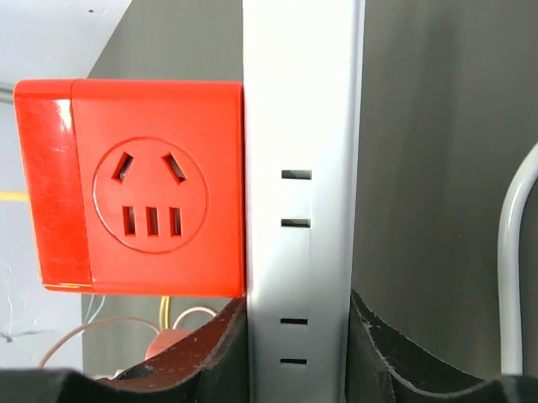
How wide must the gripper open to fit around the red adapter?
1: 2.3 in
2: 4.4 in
1
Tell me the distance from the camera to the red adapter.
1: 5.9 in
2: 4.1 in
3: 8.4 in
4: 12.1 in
2
